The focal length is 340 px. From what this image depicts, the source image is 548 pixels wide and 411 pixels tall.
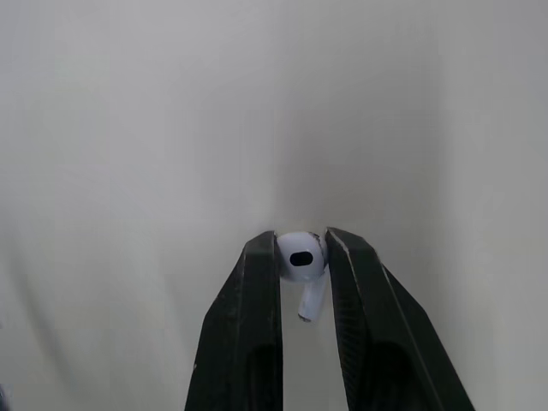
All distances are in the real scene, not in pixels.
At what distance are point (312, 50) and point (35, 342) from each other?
145mm

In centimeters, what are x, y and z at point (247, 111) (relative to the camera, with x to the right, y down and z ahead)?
(-0.8, -2.8, 10.0)

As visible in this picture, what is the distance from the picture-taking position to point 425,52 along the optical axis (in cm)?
9.7

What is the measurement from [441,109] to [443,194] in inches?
1.07

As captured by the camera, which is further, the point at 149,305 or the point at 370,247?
the point at 149,305

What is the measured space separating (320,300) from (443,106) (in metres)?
0.07

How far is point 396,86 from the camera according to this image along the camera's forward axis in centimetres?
9.9

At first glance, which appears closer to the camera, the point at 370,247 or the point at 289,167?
the point at 370,247

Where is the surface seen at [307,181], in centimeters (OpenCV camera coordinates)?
(1.0, -0.8, 10.5)

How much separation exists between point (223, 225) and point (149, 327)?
4.9cm

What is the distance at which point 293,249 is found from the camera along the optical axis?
0.09 m

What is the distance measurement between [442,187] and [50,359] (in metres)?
0.16

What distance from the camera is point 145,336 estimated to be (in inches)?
4.74

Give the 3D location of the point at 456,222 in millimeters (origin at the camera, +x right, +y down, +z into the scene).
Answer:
(60, 5, 110)

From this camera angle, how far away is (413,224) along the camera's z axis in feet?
0.36

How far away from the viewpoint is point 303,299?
0.351ft

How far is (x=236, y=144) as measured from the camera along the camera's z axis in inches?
4.03

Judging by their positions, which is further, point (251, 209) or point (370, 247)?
point (251, 209)

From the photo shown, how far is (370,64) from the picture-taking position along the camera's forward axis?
0.10 m

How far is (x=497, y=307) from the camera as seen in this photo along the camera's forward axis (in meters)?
0.12
